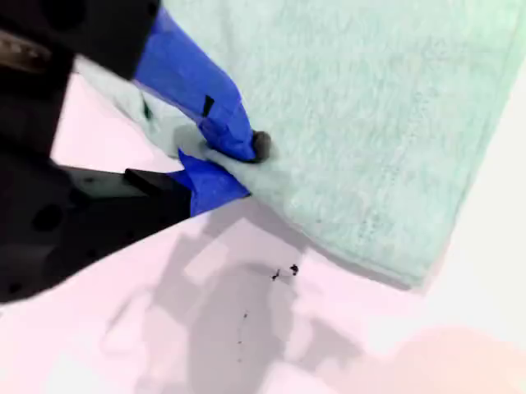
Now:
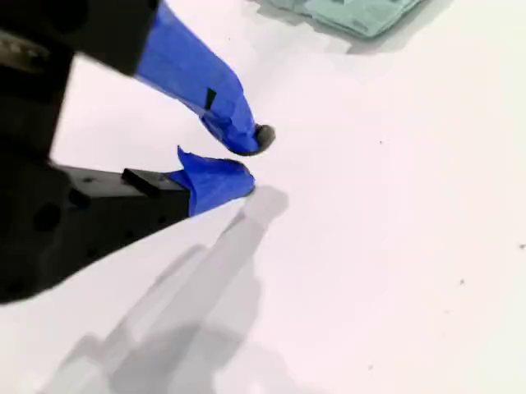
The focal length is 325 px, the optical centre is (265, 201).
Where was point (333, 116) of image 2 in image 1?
[136, 148]
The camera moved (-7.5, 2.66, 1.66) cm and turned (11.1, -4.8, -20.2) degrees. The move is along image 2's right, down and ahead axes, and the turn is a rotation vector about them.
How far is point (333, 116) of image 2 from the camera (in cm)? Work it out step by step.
In image 1: (136, 148)
Lens distortion: small
Corrected for the turn = (136, 148) rotated by (-11.1, 4.8, 20.2) degrees = (183, 176)
Parallax in x = 183 − 333 = -150 px
Pixels from centre = 183 − 265 = -82 px
Depth = (focal length × move right − pixels from centre × move ahead) / parallax = (325 × (-7.5) − (-82) × 1.66) / (-150) = (-2437.5 − (-136.12)) / (-150) = -2301.38 / (-150) = 15.3 cm
